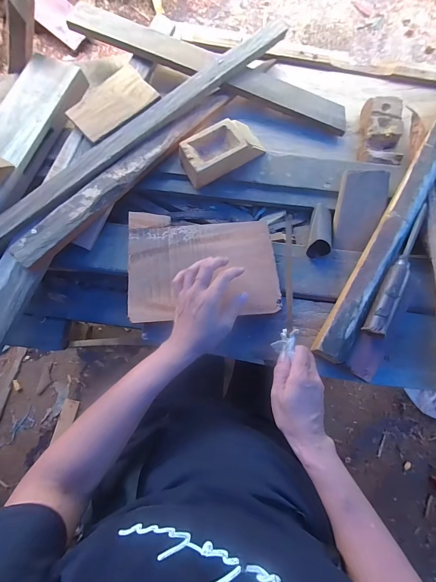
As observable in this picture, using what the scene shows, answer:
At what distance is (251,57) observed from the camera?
1.801 feet

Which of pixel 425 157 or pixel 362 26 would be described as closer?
pixel 425 157

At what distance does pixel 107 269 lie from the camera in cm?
49.7

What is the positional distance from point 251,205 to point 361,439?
98.6 cm

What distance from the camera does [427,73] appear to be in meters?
0.616

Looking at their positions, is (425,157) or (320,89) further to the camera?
(320,89)

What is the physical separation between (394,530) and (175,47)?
1.520 metres

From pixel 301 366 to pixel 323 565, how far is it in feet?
0.639

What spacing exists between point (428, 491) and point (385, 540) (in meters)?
1.011

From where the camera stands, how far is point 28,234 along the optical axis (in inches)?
17.72

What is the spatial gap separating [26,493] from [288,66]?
2.684 ft

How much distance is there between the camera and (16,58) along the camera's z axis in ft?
1.840

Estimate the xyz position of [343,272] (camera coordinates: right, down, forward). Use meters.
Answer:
(0.210, -0.032, 0.489)

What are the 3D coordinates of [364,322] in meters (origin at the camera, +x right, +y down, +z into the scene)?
(0.216, 0.046, 0.430)

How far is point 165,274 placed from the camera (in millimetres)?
468

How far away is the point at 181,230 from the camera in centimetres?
48.5

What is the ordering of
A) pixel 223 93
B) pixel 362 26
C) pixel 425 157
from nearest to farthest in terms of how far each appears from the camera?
pixel 425 157
pixel 223 93
pixel 362 26

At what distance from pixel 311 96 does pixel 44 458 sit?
0.737 meters

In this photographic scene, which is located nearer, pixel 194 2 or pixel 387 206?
pixel 387 206

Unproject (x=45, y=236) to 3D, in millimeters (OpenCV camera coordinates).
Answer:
(-266, -84, 450)

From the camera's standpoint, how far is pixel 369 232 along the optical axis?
1.643 feet

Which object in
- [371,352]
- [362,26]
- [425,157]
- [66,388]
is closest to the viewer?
[371,352]

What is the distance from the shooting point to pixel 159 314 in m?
0.461
